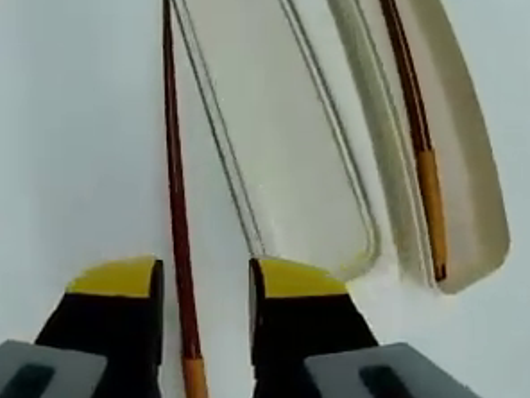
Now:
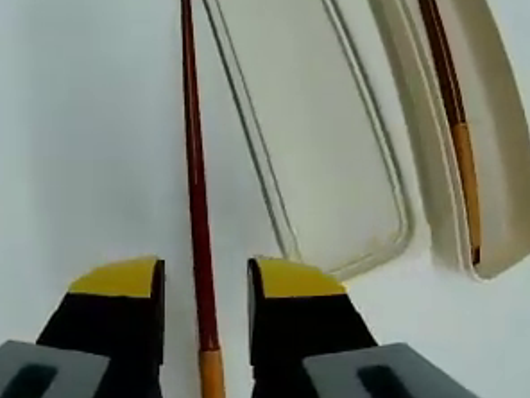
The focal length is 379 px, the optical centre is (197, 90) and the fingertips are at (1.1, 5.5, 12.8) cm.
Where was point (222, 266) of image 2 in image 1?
[202, 280]
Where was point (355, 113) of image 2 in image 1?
[325, 143]
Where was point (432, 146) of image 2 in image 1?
[397, 171]
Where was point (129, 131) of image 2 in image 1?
[116, 159]
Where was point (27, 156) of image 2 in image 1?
[23, 182]
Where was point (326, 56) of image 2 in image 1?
[299, 93]
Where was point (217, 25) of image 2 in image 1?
[196, 62]
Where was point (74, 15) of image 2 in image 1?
[64, 50]
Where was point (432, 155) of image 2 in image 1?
[397, 179]
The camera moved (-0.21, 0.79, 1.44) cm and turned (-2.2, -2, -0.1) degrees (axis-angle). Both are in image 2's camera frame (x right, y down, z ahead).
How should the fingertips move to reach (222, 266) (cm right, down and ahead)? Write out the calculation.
Match in image 1: (202, 280)
Lens distortion: too large to triangulate
Depth ≈ 13.1 cm
Right of the camera ≈ 1.0 cm
Down from the camera ≈ 6.6 cm
Offset = (right, down, depth) − fingertips = (1.0, 6.6, 13.1) − (1.1, 5.5, 12.8) = (-0.1, 1.1, 0.3) cm
Would the fingertips close on that exact spot? maybe
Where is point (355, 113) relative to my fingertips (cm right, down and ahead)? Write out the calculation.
Match in image 1: (325, 143)
Lens distortion: too large to triangulate
Depth ≈ 14.5 cm
Right of the camera ≈ 6.5 cm
Down from the camera ≈ 0.9 cm
Offset = (right, down, depth) − fingertips = (6.5, 0.9, 14.5) − (1.1, 5.5, 12.8) = (5.4, -4.6, 1.7) cm
Would the fingertips close on that exact spot? no
